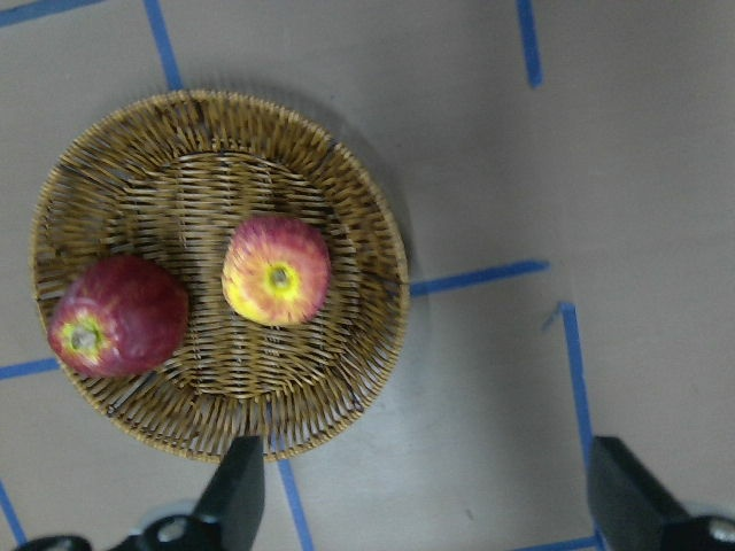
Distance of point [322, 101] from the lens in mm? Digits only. 365
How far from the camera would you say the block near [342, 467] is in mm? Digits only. Block not found.
